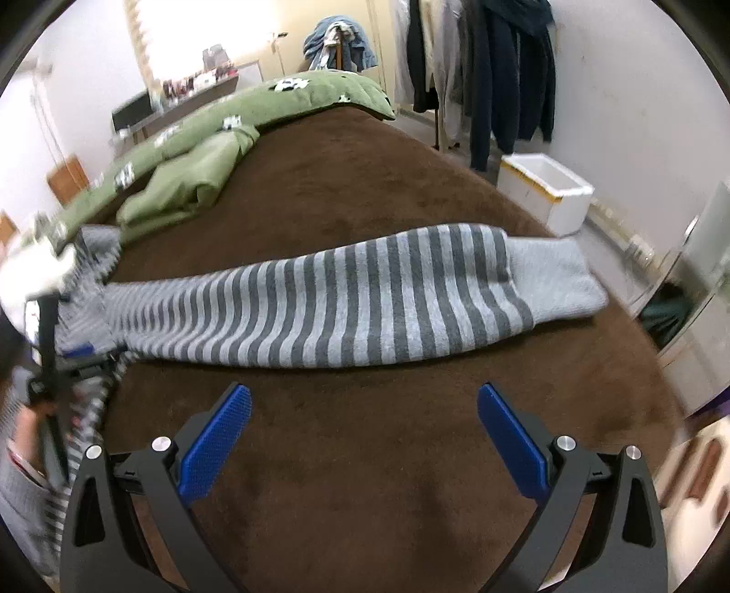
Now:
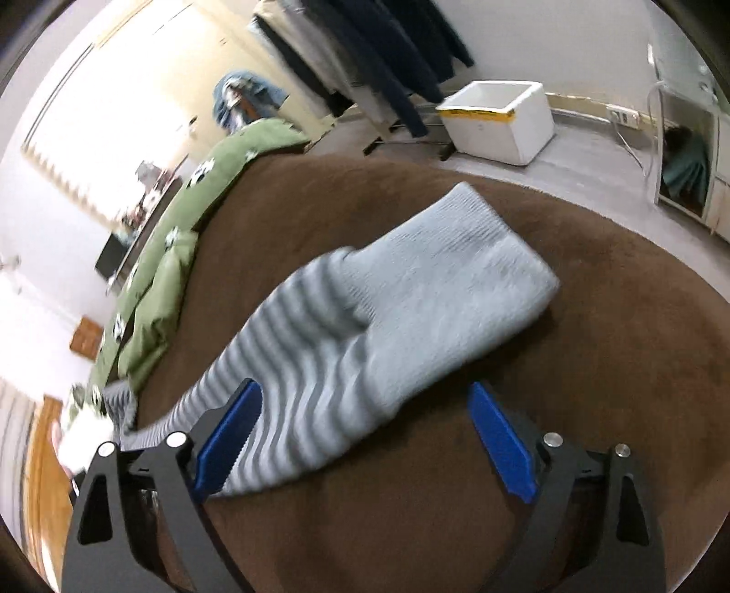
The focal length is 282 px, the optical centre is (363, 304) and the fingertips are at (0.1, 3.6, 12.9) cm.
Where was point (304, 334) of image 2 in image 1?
[461, 264]
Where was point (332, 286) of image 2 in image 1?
[504, 248]
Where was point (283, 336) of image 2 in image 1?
[442, 258]
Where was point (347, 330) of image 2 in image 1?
[493, 276]
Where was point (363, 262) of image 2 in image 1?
[516, 245]
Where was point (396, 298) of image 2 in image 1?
[534, 273]
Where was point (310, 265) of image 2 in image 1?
[482, 227]
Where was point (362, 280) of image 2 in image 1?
[515, 254]
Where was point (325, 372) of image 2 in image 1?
[469, 295]
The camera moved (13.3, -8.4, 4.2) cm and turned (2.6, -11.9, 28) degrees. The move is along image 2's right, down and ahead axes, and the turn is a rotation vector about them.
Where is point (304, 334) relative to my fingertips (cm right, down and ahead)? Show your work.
In image 1: (461, 264)
Lens distortion: small
With the camera's turn undone = (461, 264) rotated by (-2.6, 11.9, -28) degrees = (498, 214)
Disparity in x = 498 − 304 = 194 px
Pixels from centre = 498 − 363 = 135 px
Depth = (focal length × move right − pixels from centre × move ahead) / disparity = (282 × 13.3 − 135 × 4.2) / 194 = (3750.6 − 567) / 194 = 3183.6 / 194 = 16.4 cm
Right of the camera = (x − centre x) × depth / focal length = (304 − 363) × 16.4 / 282 = -3.4 cm
Down from the camera = (y − centre y) × depth / focal length = (334 − 304) × 16.4 / 282 = 1.7 cm
From the fingertips = (right, down, depth) − fingertips = (-3.4, 1.7, 16.4) − (0.1, 3.6, 12.9) = (-3.5, -1.9, 3.5) cm
Is that point where the fingertips would close? no
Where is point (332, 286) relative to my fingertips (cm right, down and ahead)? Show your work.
In image 1: (504, 248)
Lens distortion: too large to triangulate
Depth by eye ≈ 14.7 cm
Right of the camera = (x − centre x) × depth / focal length = (332 − 363) × 14.7 / 282 = -1.6 cm
Down from the camera = (y − centre y) × depth / focal length = (286 − 304) × 14.7 / 282 = -0.9 cm
From the fingertips = (right, down, depth) − fingertips = (-1.6, -0.9, 14.7) − (0.1, 3.6, 12.9) = (-1.7, -4.5, 1.8) cm
Is that point where the fingertips would close? no
